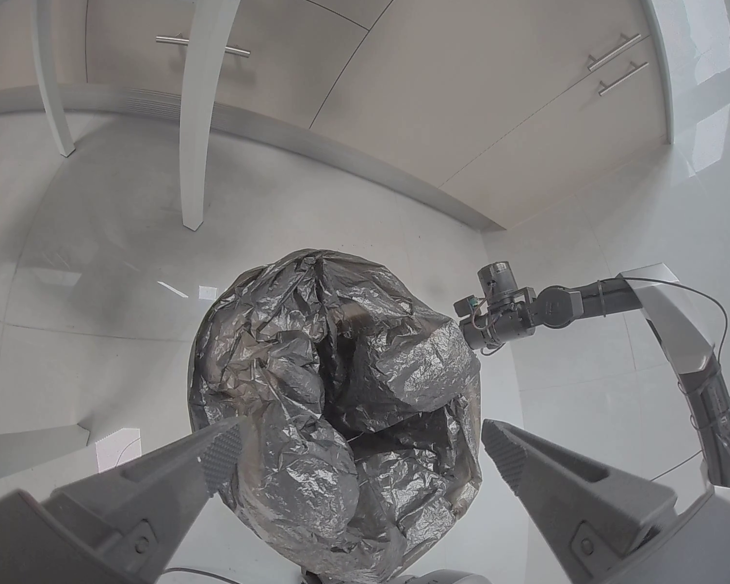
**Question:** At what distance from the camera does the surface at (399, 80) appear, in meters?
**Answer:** About 0.370 m.

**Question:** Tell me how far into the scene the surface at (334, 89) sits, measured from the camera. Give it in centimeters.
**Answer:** About 37.9 cm.

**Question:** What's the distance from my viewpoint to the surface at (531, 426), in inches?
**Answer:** About 27.6 in.

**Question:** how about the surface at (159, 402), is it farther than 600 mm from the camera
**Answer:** No.

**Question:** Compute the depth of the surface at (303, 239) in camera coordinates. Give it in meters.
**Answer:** About 0.499 m.

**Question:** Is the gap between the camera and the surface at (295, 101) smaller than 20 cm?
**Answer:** No.

